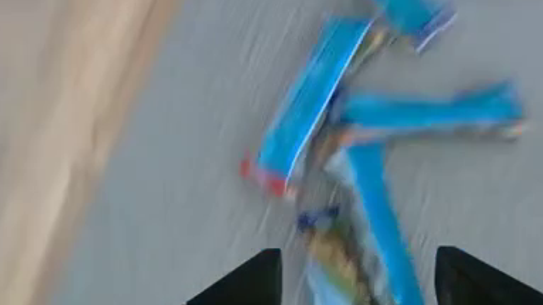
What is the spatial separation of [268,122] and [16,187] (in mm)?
158

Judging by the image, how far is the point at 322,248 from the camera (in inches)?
10.92

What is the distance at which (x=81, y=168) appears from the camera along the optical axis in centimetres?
29.6

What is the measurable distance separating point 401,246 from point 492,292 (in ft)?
0.72

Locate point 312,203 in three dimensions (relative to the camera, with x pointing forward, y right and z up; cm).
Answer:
(30.2, 2.8, -3.4)

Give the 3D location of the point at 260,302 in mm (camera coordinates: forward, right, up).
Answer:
(80, -2, -26)

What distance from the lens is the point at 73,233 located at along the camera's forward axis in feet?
0.95

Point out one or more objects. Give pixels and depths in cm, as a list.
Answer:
- blue bar (392, 236): 28.2 cm

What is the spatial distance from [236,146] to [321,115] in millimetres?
60

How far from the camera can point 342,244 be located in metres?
0.28

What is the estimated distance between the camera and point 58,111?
30.1 centimetres

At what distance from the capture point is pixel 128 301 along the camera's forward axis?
0.928ft

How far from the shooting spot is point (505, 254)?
30.4 centimetres

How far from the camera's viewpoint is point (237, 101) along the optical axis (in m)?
0.31

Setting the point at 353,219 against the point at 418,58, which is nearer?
the point at 353,219
